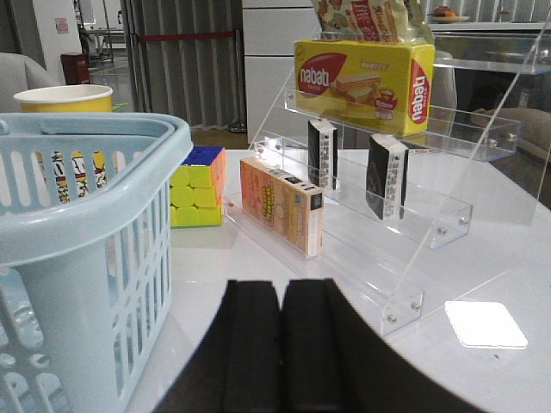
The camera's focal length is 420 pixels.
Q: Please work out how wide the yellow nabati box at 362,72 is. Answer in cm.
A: 9.1 centimeters
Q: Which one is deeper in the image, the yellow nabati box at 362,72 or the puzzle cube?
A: the puzzle cube
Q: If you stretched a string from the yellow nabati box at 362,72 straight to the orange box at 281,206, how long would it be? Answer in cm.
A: 17.8 centimeters
